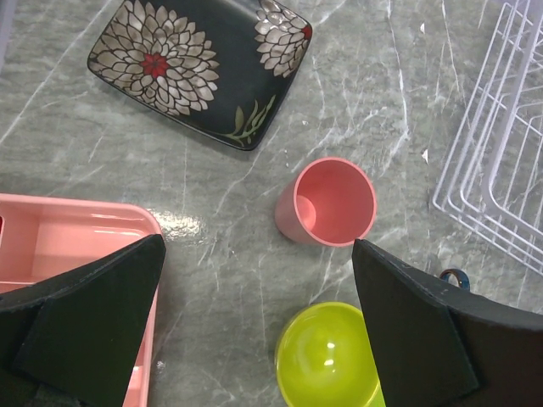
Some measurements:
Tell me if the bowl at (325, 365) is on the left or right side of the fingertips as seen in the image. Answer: right
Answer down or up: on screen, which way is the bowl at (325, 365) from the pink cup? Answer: down
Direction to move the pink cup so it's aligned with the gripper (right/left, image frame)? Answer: left
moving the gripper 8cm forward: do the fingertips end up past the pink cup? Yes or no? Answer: no
